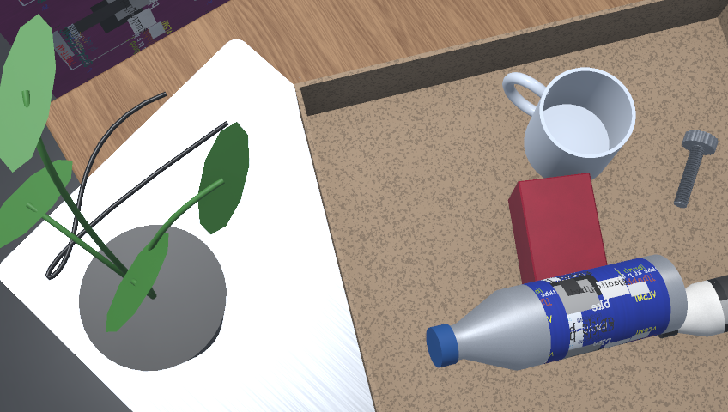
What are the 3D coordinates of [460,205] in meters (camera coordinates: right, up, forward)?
(0.085, 0.000, 0.858)

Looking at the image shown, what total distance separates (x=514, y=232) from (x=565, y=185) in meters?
0.07

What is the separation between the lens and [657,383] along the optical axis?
81.9 centimetres

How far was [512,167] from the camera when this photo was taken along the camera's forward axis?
34.13 inches

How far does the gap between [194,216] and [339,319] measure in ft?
0.52

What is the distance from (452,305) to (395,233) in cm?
8.1

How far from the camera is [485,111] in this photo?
0.88m

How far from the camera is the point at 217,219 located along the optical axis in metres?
0.62

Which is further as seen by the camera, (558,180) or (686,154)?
(686,154)

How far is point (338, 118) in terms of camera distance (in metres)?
0.88

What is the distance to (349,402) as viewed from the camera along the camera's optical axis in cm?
81.9

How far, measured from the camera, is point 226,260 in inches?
33.45

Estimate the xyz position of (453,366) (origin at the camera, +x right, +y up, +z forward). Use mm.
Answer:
(76, -135, 823)

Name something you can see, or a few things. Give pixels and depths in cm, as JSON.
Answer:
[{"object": "block", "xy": [555, 227], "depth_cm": 78.9}, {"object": "mug", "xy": [573, 120], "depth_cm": 87.4}]

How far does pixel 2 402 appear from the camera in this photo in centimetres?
148.2

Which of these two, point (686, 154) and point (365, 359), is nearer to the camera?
point (365, 359)

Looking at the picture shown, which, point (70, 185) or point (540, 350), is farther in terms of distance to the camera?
point (70, 185)

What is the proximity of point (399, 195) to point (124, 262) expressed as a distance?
0.25 meters
